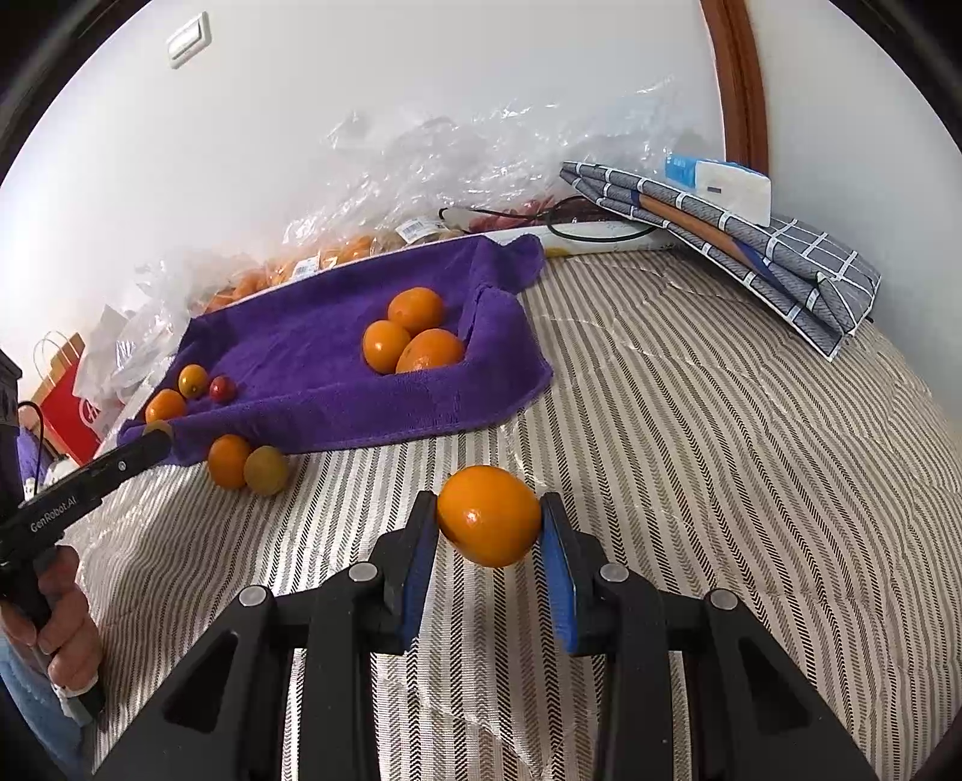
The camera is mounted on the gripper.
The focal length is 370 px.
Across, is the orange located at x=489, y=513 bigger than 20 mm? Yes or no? yes
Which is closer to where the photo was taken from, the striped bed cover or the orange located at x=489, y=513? It looks like the orange is nearer.
